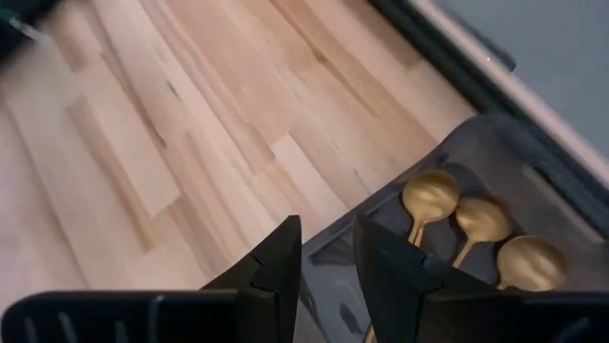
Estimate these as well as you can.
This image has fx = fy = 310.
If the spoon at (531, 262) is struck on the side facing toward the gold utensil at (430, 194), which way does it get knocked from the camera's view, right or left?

right

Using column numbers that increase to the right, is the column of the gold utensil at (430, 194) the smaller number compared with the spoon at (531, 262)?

yes

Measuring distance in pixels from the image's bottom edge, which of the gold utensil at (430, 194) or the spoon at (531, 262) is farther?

the gold utensil

